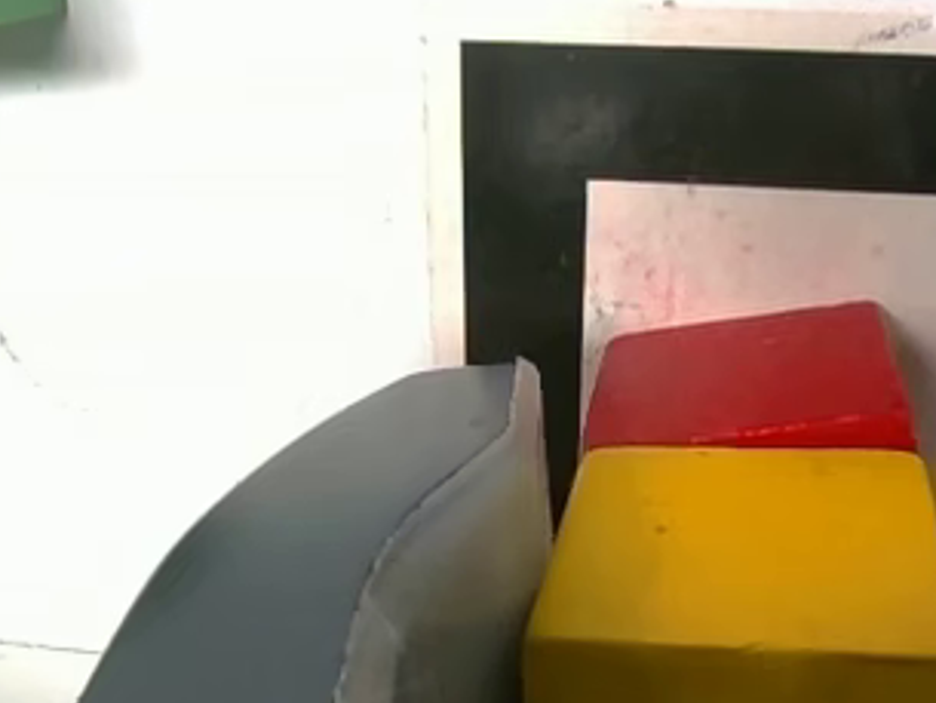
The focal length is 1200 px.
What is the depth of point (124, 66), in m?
0.173
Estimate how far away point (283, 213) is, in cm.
18.0
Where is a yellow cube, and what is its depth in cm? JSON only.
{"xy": [747, 658], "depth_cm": 10.7}
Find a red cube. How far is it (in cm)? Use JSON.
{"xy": [802, 379], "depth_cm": 15.3}
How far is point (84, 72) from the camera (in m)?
0.175
